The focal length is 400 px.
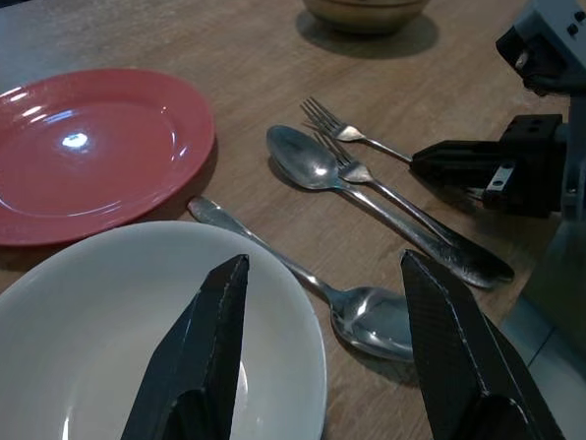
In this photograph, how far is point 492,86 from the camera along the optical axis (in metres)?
0.369

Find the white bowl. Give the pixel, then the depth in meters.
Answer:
(89,354), 0.195 meters

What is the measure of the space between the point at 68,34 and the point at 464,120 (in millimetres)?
420

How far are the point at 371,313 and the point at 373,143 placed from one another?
0.503 feet

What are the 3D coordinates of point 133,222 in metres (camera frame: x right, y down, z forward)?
(-0.103, 0.002, 0.257)

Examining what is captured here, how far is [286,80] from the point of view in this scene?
37.4 cm

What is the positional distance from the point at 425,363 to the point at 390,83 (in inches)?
12.97

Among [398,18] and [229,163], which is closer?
[229,163]

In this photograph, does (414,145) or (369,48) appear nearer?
(414,145)

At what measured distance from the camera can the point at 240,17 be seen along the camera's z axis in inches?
18.36

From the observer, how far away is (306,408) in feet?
0.524

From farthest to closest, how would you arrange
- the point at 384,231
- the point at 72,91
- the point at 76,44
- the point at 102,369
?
the point at 76,44 > the point at 72,91 > the point at 384,231 > the point at 102,369

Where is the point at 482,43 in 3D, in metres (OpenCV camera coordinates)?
(0.202, -0.188, 0.425)

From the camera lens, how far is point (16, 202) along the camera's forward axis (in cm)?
26.1

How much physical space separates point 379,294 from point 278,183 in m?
0.111

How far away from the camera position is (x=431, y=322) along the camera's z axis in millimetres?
89

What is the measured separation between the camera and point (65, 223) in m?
0.249

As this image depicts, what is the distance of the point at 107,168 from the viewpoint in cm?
28.5
